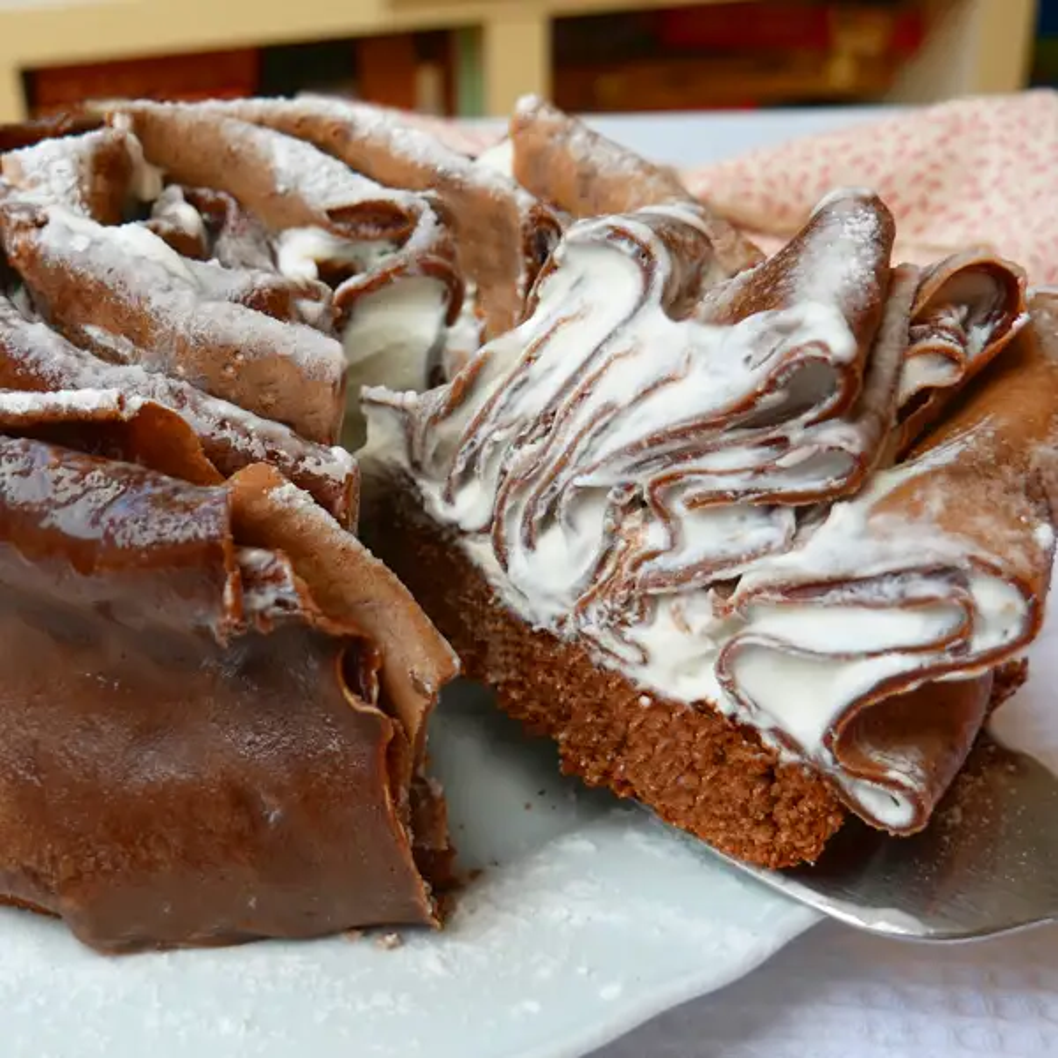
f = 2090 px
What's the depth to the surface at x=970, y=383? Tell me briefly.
Approximately 33.3 centimeters.

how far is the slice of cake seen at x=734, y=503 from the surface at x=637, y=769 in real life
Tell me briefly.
About 5.6 centimeters apart.

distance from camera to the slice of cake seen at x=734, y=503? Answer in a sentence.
It's 31.3 centimeters away.

